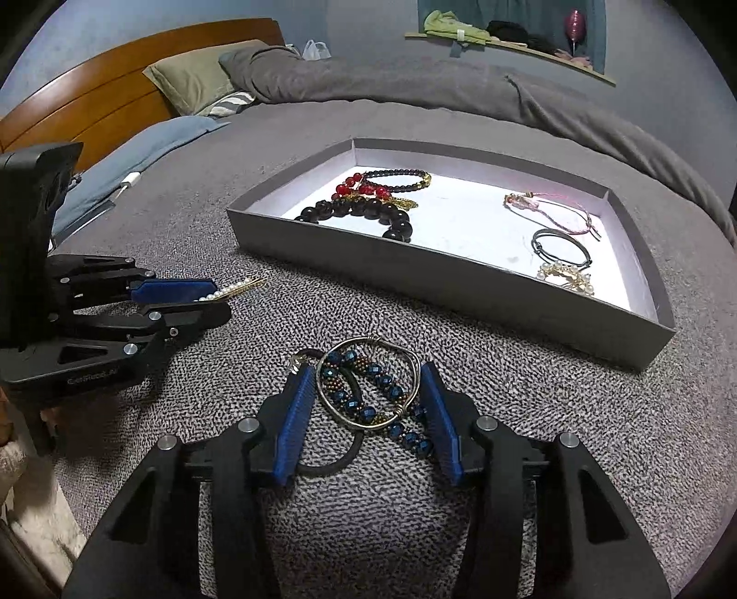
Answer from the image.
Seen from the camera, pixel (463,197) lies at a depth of 23.3 cm.
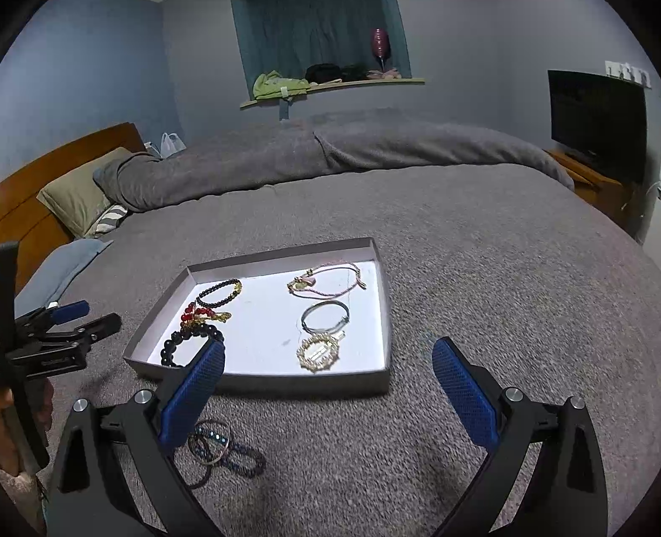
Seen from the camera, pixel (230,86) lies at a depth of 175.8 cm.
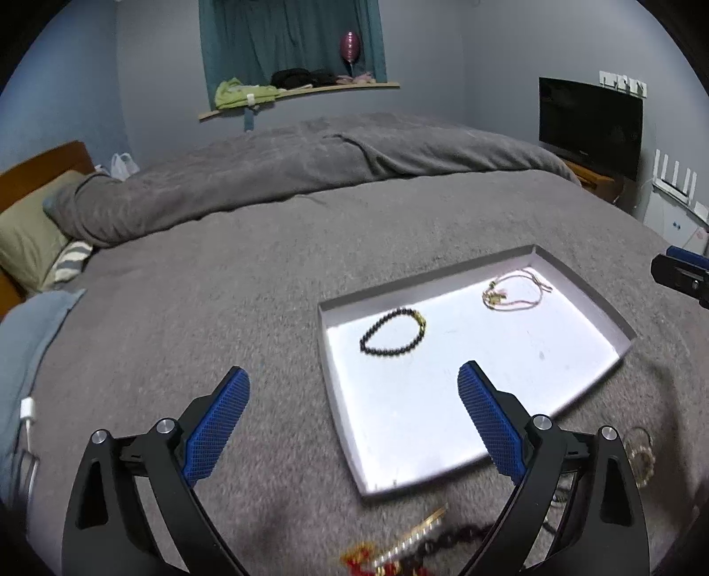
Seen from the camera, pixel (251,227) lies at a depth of 52.1 cm.
